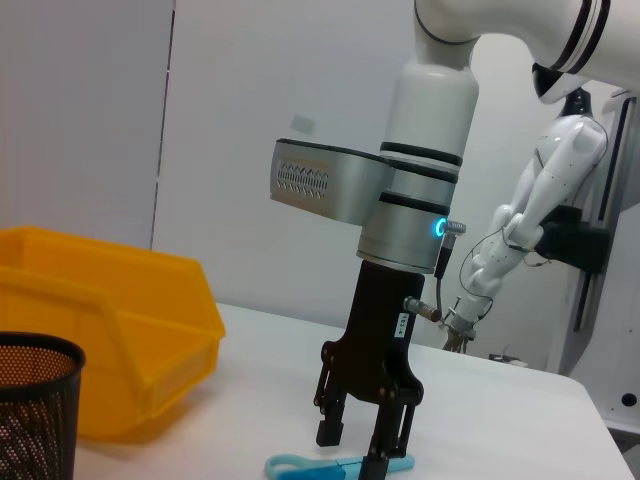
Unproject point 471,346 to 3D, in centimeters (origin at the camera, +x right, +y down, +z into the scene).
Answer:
(63.9, 42.0, 247.3)

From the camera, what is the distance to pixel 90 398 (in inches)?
17.31

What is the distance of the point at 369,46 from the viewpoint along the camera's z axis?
782 millimetres

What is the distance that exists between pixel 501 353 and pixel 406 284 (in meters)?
2.164

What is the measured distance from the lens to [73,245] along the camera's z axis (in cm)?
57.3

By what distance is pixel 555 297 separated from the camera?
2.378 m

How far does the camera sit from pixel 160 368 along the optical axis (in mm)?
451

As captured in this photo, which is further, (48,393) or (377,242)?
(377,242)

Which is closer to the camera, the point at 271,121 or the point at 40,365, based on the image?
the point at 40,365

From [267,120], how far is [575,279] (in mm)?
1480

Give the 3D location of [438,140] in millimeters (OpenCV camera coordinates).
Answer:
(87, -71, 424)

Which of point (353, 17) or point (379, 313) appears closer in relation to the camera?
point (379, 313)

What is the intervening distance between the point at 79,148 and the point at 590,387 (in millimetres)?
1670

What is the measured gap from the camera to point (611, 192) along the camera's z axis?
1.854m

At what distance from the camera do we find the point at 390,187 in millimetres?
421

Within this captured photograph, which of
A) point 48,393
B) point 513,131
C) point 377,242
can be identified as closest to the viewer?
point 48,393

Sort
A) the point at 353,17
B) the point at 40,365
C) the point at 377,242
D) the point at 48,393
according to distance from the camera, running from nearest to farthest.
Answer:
the point at 48,393 < the point at 40,365 < the point at 377,242 < the point at 353,17

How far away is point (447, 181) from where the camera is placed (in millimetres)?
428

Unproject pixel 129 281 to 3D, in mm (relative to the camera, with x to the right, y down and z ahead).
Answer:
(-168, 35, 559)

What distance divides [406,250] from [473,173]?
2.241 m

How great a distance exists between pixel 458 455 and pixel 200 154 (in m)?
0.527

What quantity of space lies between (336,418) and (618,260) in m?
1.618

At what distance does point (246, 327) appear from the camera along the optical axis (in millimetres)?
769
